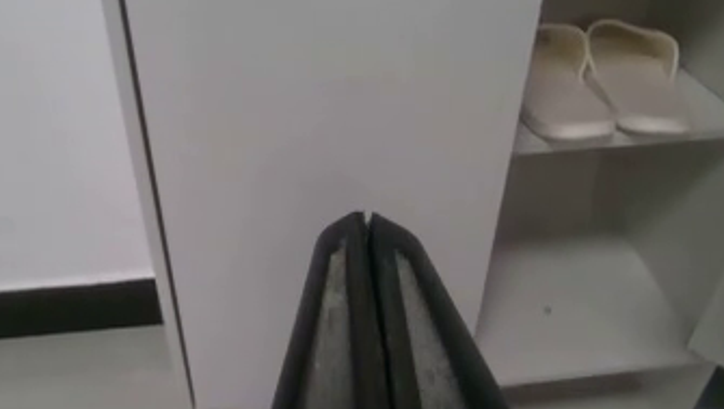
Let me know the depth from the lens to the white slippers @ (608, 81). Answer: Somewhere near 21.1 inches.
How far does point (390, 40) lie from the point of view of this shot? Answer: 14.1 inches.
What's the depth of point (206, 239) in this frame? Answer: About 15.8 inches.
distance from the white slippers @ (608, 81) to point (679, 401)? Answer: ~11.3 inches
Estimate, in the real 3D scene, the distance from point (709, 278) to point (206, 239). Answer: Just about 15.6 inches.
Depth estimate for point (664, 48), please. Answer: Roughly 21.8 inches.
